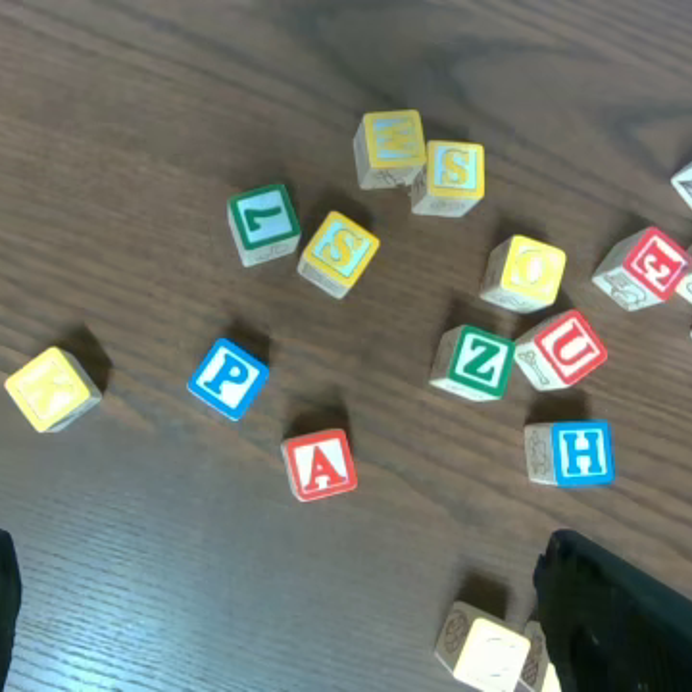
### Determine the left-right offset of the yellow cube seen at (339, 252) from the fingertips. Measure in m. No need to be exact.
0.03 m to the right

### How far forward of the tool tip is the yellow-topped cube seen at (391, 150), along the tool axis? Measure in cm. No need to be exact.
26 cm

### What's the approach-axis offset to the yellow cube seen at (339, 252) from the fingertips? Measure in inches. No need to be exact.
9 in

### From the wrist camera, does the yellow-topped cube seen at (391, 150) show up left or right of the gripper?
right

